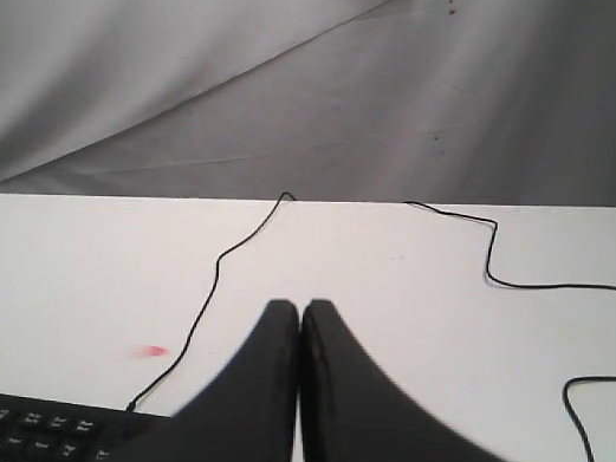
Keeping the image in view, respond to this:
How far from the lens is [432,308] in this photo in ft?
1.738

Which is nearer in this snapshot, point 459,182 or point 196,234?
point 196,234

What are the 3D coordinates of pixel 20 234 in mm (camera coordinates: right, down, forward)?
(-337, 4, 680)

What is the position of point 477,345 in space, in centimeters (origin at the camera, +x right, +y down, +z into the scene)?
(13.8, 9.3, 48.5)

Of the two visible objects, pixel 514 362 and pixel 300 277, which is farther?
pixel 300 277

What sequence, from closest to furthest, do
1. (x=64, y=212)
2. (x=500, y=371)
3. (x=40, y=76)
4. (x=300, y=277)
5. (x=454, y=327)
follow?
1. (x=500, y=371)
2. (x=454, y=327)
3. (x=300, y=277)
4. (x=64, y=212)
5. (x=40, y=76)

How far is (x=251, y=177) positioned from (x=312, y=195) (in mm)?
145

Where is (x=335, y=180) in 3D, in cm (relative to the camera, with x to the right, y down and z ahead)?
(6.1, -11.4, 130.2)

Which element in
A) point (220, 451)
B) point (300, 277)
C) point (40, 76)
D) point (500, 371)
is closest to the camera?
point (220, 451)

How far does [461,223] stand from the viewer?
0.669 metres

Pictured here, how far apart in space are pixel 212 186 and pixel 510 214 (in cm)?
79.1

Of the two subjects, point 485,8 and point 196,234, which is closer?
point 196,234

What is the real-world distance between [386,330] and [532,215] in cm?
28.2

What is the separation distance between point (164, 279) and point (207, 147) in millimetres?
740

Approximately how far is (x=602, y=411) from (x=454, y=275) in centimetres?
18.6

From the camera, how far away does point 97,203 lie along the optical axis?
74.8 centimetres

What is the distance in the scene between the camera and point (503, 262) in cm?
59.3

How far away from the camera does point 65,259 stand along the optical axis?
0.624 metres

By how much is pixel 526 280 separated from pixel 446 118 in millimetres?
708

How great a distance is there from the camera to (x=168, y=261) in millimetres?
613

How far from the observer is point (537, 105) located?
117.7 cm

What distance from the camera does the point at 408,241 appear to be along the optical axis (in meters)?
0.637

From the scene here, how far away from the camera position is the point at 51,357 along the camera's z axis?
48.5 centimetres
